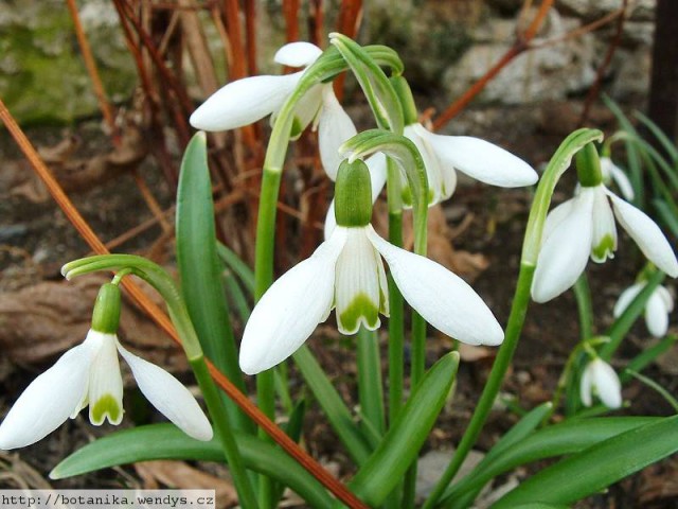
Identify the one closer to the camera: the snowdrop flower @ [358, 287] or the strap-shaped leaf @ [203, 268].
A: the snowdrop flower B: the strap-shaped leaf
A: the snowdrop flower

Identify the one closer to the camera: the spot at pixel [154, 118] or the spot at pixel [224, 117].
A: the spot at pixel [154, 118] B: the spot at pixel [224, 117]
B: the spot at pixel [224, 117]

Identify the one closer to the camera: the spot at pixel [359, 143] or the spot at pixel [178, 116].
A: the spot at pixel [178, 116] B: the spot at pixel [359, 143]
B: the spot at pixel [359, 143]

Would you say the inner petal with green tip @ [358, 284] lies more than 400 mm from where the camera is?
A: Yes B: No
B: No

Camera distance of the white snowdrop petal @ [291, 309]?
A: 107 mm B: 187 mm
B: 187 mm

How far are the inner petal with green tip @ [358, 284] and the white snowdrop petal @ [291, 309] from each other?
14 mm.

